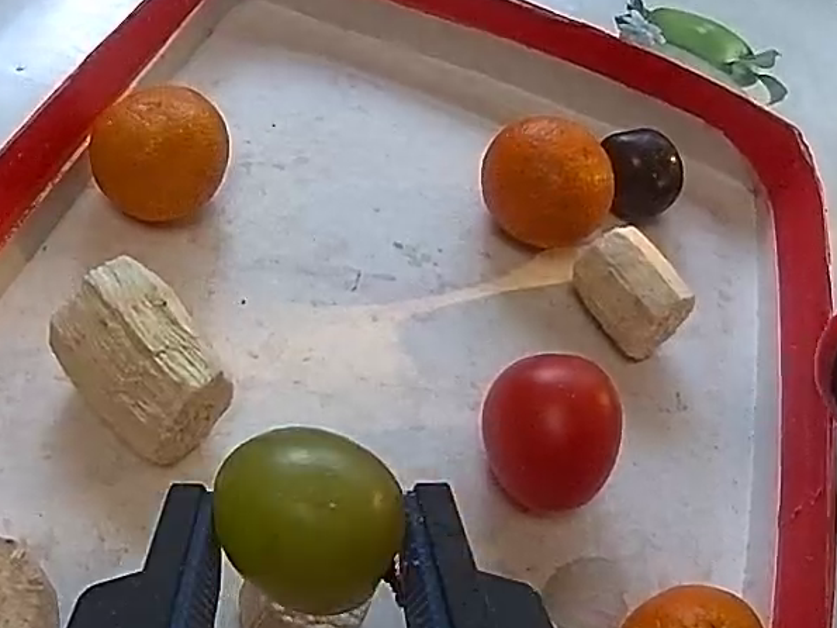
> Suppose the green tomato at <308, 511> stays put and the dark plum is blown toward it. Would the dark plum drift to the right in the photo?
no
> Turn the image a quarter turn anticlockwise: which of the green tomato at <308, 511> or the dark plum is then nearer the left-hand edge?
the dark plum
> Tracing a straight line with your finger from the green tomato at <308, 511> toward the dark plum, do you move left or right?
right
